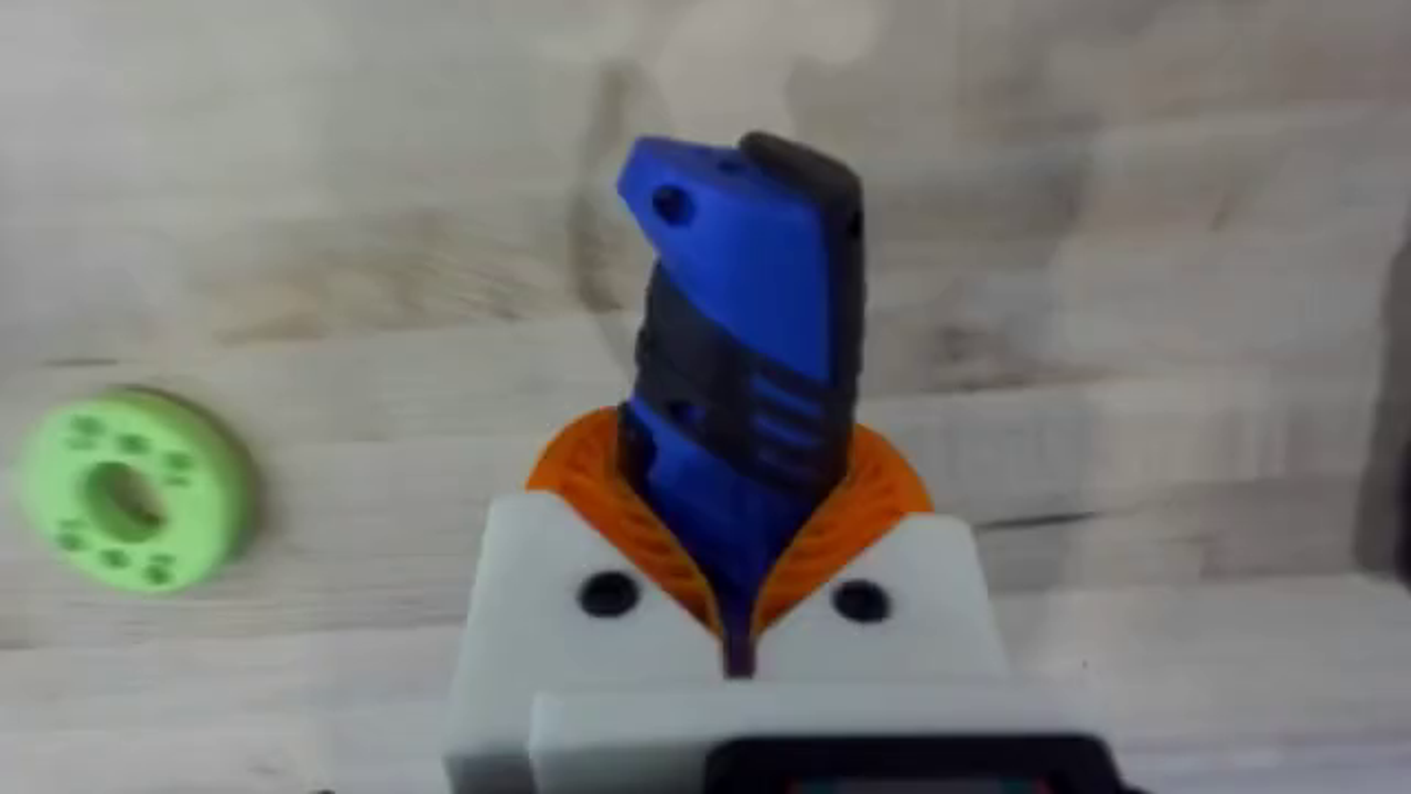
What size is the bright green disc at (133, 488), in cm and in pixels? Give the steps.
True size ~ 9.1 cm
Edge pixels: (31, 437), (237, 540)
Size in the image = sqrt((237 - 31)**2 + (540 - 437)**2) = 230 px
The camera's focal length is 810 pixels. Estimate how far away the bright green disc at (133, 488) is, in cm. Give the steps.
Depth = focal length * true size / size in the image = 810 * 9.1 / 230 = 32.0 cm
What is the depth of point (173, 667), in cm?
38.6
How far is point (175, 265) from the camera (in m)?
0.32
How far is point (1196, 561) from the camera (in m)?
0.34
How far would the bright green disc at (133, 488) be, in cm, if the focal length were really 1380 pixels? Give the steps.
Depth = focal length * true size / size in the image = 1380 * 9.1 / 230 = 54.6 cm
